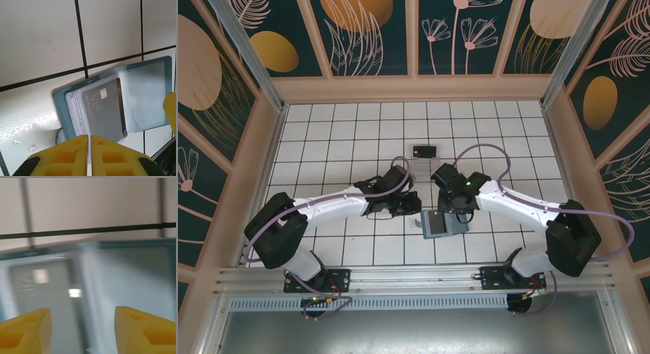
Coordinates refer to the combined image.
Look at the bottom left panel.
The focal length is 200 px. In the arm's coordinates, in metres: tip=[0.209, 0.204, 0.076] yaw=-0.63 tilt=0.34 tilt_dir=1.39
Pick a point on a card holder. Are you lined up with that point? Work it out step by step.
Card holder: at (135, 272)
Where the gripper would land: (95, 273)
Error right in the image ≈ 0.031 m
Error up in the image ≈ 0.002 m
Image right, in the arm's axes = (cos(yaw), sin(yaw)) = (cos(-0.63), sin(-0.63)) = (0.808, -0.589)
Image up, in the arm's axes = (-sin(yaw), cos(yaw)) = (0.589, 0.808)
Move = error right × image right + error up × image up = 0.031 × (0.808, -0.589) + 0.002 × (0.589, 0.808) = (0.026, -0.017) m
Target = tip + move = (0.209, 0.204) + (0.026, -0.017) = (0.235, 0.187) m
Length of the move = √(0.026² + (-0.017)²) = 0.031 m
Lined up (within 0.02 m)? 0.031 ≥ 0.02, so no
